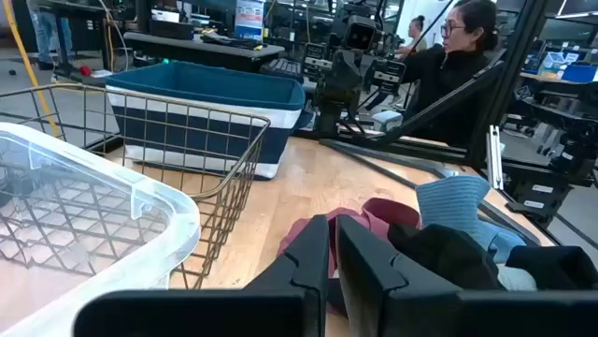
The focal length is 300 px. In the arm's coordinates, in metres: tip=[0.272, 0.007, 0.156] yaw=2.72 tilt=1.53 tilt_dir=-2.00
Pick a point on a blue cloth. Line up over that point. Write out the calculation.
Blue cloth: pixel (449, 197)
Going straight down, the gripper lands: below the picture
Gap right in the picture ≈ 0.158 m
Gap up in the picture ≈ 0.195 m
Picture right, in the arm's axes = (cos(yaw), sin(yaw)) = (cos(2.72), sin(2.72)) = (-0.912, 0.409)
Picture up, in the arm's axes = (-sin(yaw), cos(yaw)) = (-0.409, -0.912)
Move = gap right · picture right + gap up · picture up = 0.158 · (-0.912, 0.409) + 0.195 · (-0.409, -0.912) = (-0.224, -0.113) m
Target = tip + move = (0.272, 0.007) + (-0.224, -0.113) = (0.048, -0.106) m
Distance to move = √((-0.224)² + (-0.113)²) = 0.251 m
Lined up before moving (within 0.02 m)? 0.251 ≥ 0.02, so no
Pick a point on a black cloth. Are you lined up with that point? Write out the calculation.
Black cloth: pixel (562, 268)
Going straight down, the gripper lands: below the picture
Gap right in the picture ≈ 0.211 m
Gap up in the picture ≈ 0.100 m
Picture right, in the arm's axes = (cos(yaw), sin(yaw)) = (cos(2.72), sin(2.72)) = (-0.912, 0.409)
Picture up, in the arm's axes = (-sin(yaw), cos(yaw)) = (-0.409, -0.912)
Move = gap right · picture right + gap up · picture up = 0.211 · (-0.912, 0.409) + 0.100 · (-0.409, -0.912) = (-0.233, -0.005) m
Target = tip + move = (0.272, 0.007) + (-0.233, -0.005) = (0.039, 0.002) m
Distance to move = √((-0.233)² + (-0.005)²) = 0.233 m
Lined up (within 0.02 m)? 0.233 ≥ 0.02, so no
